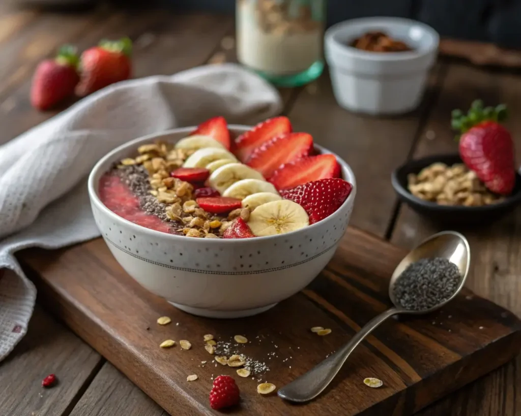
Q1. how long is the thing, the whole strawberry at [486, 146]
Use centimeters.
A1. Taking its longest dimension, the whole strawberry at [486, 146] measures about 6.5 cm.

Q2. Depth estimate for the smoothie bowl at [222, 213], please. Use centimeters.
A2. The range from the camera to the smoothie bowl at [222, 213] is 56.6 cm.

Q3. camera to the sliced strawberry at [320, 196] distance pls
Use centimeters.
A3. The distance between the lens and the sliced strawberry at [320, 196] is 55.6 cm.

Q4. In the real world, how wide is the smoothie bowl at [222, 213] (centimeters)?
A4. The smoothie bowl at [222, 213] has a width of 13.7 cm.

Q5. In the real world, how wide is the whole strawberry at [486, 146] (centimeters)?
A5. From the image, the width of the whole strawberry at [486, 146] is estimated at 3.6 cm.

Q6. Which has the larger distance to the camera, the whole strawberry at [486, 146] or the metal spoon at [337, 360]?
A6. Between the whole strawberry at [486, 146] and the metal spoon at [337, 360], the one lying at greater depth is the whole strawberry.

